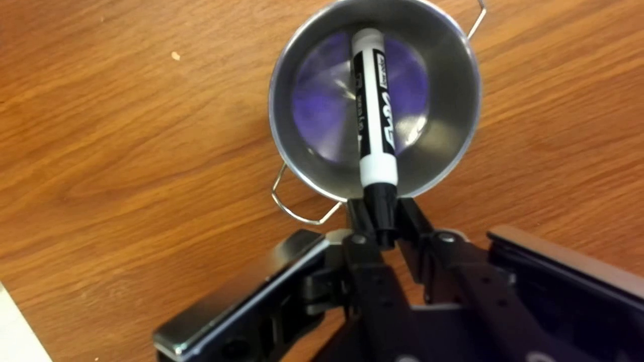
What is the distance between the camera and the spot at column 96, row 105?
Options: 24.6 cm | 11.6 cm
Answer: 24.6 cm
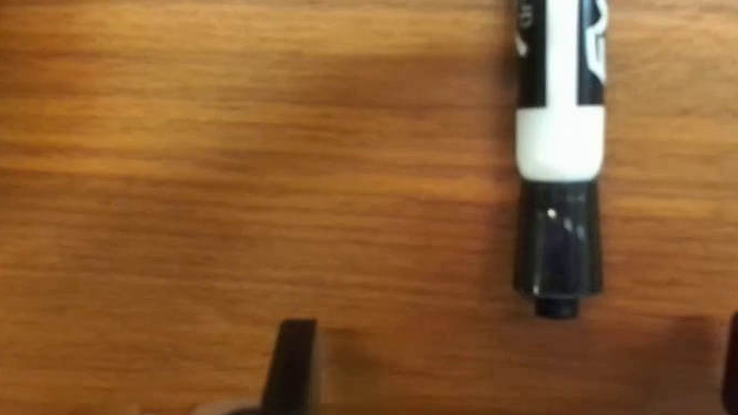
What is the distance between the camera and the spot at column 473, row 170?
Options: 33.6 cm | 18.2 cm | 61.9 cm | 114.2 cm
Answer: 18.2 cm
